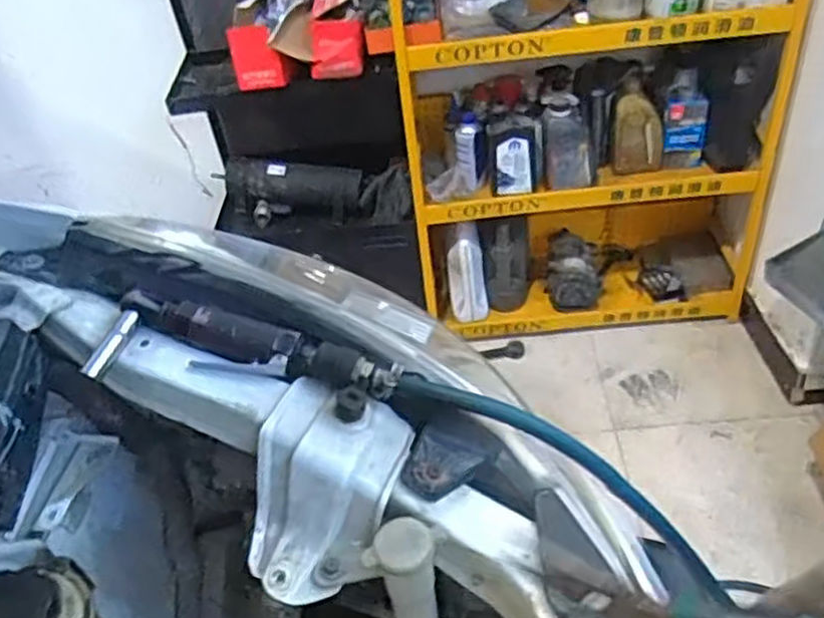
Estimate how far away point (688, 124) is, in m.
1.72
